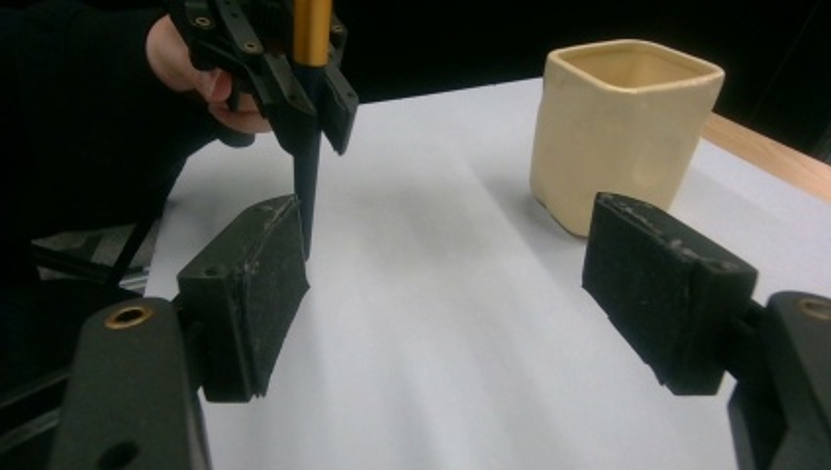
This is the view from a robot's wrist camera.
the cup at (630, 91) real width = 10cm
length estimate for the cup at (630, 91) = 14cm
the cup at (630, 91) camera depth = 23cm
